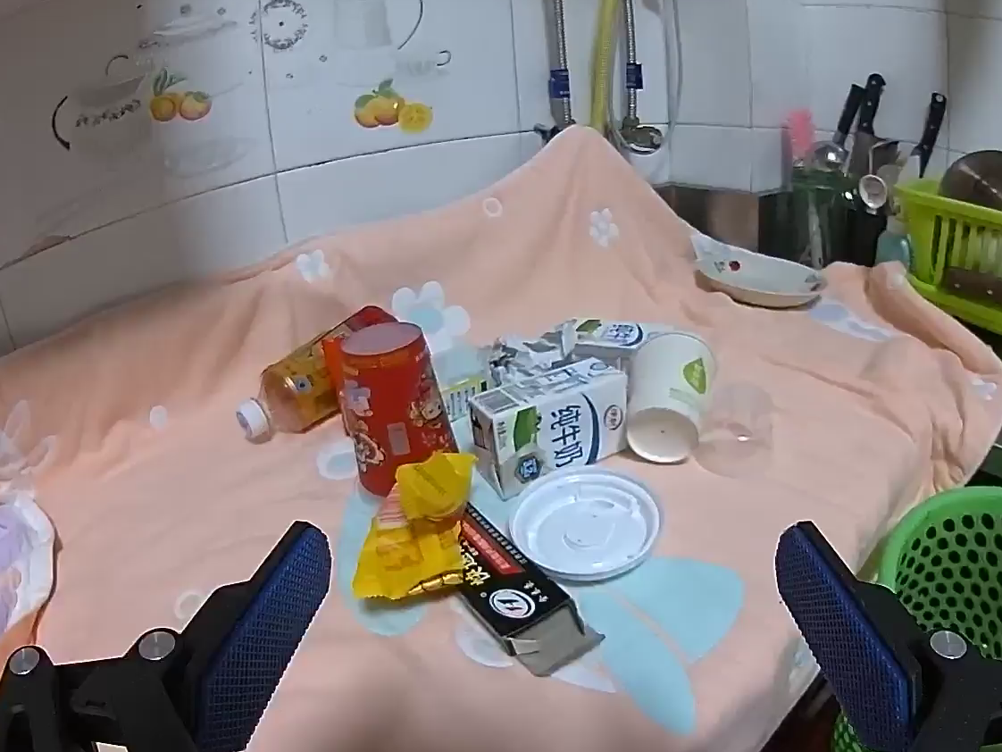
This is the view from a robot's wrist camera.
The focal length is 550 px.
Reply with right or left: which side of the green perforated basket at pixel (959, 558) is the small plate at pixel (736, 263) on in the image?
Options: right | left
Answer:
left
To land on the green perforated basket at pixel (959, 558), should the paper cup move up or down on screen?
Options: down | up
Answer:
down
Looking at the gripper camera image, is the paper cup narrower than 1.2 inches?
Options: Yes | No
Answer:
No
Look at the paper cup: is the green perforated basket at pixel (959, 558) to its left or its right in the photo?
Options: right | left
Answer:
right
Which is it for the paper cup to reach the small plate at pixel (736, 263): farther from the camera, or closer to it?
Options: farther | closer
Answer:
farther
